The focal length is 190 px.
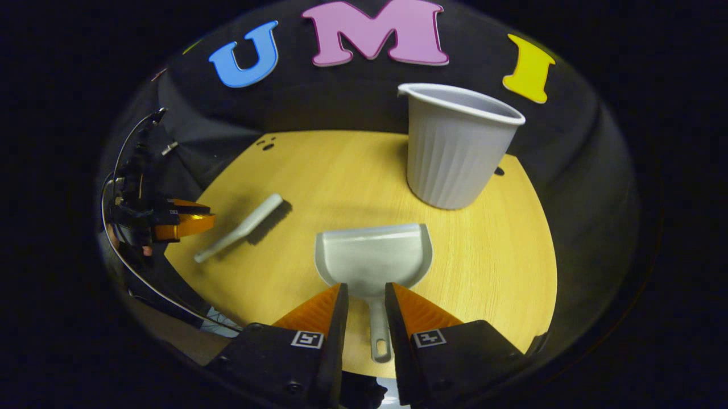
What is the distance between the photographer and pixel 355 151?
525 millimetres

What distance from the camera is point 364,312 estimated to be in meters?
0.24

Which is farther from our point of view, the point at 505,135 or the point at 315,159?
the point at 315,159

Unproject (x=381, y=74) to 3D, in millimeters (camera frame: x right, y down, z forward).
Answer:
(43, -406, 353)

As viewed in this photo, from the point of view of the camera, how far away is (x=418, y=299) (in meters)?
0.12

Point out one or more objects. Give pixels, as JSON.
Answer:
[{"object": "dustpan", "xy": [372, 258]}]

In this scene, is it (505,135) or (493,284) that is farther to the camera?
(493,284)

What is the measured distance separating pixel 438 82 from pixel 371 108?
238mm

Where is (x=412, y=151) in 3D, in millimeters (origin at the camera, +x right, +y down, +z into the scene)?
(91, -125, 325)

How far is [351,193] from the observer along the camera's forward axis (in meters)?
0.42

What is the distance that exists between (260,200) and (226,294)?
297 millimetres

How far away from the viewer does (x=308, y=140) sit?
0.60 metres

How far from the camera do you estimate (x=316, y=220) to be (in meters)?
0.37

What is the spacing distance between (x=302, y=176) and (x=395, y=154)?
0.28 meters

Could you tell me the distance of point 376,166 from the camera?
0.47 m

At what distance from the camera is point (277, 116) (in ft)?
1.89

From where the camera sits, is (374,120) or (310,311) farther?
(374,120)

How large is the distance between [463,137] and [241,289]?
0.51 meters
